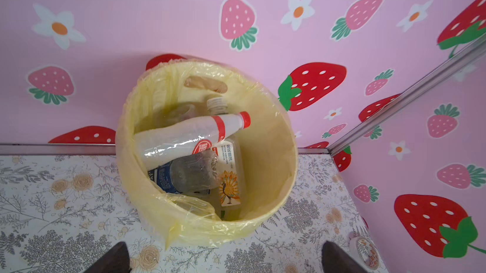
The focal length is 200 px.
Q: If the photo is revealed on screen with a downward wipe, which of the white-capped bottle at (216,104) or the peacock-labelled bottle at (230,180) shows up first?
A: the white-capped bottle
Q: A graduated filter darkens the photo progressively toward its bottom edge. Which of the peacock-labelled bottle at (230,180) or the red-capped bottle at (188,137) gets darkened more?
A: the peacock-labelled bottle
